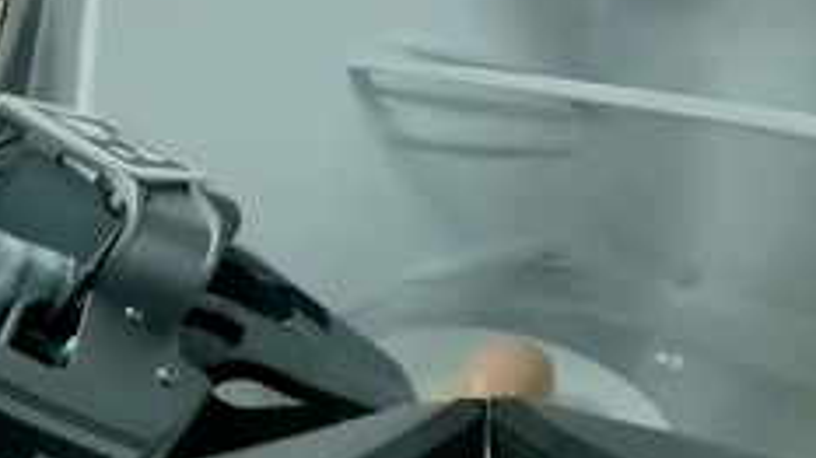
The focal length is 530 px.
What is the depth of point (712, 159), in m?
0.441
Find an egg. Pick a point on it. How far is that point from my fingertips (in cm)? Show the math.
Where the fingertips would meet: at (456, 408), depth ≈ 10.7 cm
Egg: at (502, 368), depth ≈ 21.2 cm
Forward = object depth - fingertip depth = 21.2 - 10.7 = 10.5 cm
Right of the fingertips ≈ 1.3 cm
Down from the fingertips ≈ 3.4 cm
Total distance = √(forward² + right² + down²) = √(10.5² + 1.3² + 3.4²) = 11.1 cm
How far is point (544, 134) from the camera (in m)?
0.476
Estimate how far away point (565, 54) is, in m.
0.484
